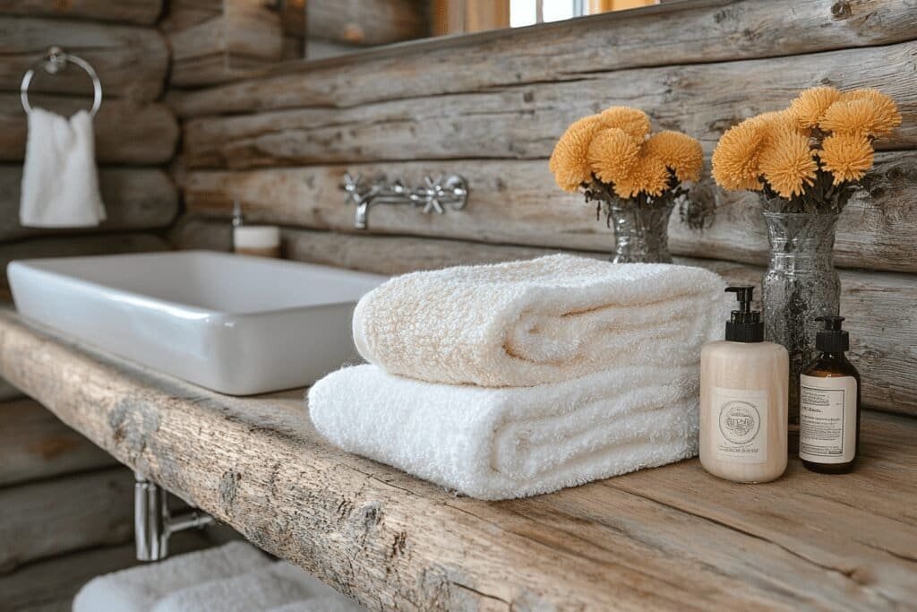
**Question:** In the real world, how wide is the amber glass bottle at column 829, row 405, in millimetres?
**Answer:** That'd be about 55 mm.

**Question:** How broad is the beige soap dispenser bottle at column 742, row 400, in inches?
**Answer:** Something like 3.0 in.

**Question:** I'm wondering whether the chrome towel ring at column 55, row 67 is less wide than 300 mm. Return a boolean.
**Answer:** true

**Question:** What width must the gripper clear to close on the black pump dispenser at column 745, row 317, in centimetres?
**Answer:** Best guess: 3.2 cm.

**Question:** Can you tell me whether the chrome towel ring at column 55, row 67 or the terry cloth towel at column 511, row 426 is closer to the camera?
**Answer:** The terry cloth towel is the nearer one.

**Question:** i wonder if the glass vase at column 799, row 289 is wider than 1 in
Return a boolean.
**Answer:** true

